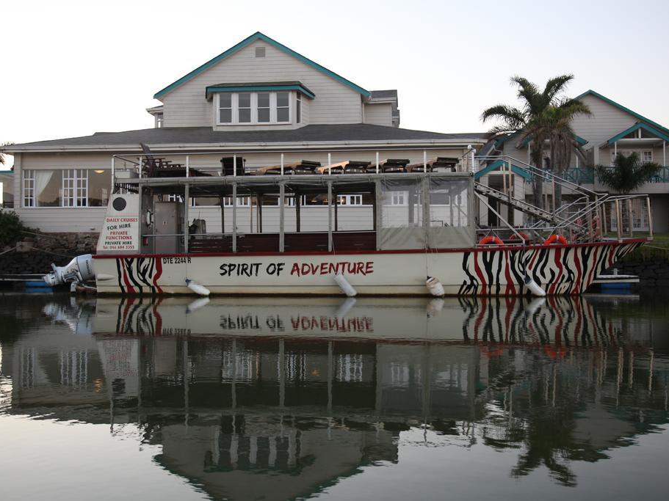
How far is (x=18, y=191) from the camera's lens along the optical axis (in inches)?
1102

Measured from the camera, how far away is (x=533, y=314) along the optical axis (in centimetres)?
1409

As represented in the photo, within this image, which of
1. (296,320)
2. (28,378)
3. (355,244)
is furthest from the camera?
(355,244)

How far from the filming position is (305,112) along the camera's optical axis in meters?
30.6

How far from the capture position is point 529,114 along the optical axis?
3469cm

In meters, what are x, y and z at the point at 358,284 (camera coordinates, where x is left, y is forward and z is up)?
(-0.63, 18.23, -0.90)

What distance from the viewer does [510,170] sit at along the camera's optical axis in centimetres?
1955

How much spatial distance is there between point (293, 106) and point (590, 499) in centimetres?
2658

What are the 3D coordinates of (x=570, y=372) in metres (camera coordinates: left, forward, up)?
(-2.72, 8.05, -1.40)

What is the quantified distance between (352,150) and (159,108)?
578 inches

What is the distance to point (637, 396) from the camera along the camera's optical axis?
22.6 ft

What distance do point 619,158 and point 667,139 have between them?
3.93m

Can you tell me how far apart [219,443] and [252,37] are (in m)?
27.8

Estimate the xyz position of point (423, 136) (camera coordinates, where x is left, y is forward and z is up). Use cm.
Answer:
(-345, 2715, 444)

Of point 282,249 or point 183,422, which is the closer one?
point 183,422

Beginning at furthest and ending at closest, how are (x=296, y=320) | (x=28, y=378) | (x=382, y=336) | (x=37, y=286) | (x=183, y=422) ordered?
(x=37, y=286)
(x=296, y=320)
(x=382, y=336)
(x=28, y=378)
(x=183, y=422)

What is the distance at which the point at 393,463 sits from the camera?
508cm

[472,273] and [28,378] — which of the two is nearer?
[28,378]

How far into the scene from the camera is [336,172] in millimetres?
19406

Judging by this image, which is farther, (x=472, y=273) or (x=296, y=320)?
(x=472, y=273)

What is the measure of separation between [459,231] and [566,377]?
33.3 feet

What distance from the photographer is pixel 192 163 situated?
27.8m

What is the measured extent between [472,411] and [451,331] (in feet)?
17.1
